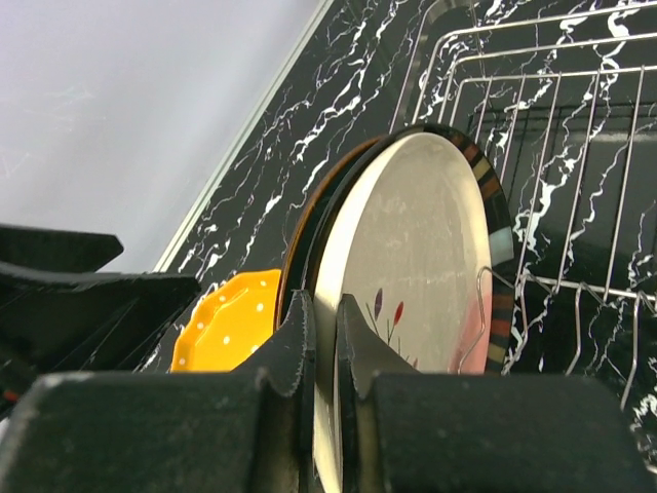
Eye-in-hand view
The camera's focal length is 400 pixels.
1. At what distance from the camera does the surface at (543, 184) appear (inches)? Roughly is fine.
Around 14 in.
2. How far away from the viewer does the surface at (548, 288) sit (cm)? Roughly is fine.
Around 33 cm.
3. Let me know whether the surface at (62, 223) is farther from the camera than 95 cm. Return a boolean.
False
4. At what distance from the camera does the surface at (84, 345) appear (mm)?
Around 167 mm.
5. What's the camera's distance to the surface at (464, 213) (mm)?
Around 267 mm.
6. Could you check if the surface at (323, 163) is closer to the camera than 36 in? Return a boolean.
True
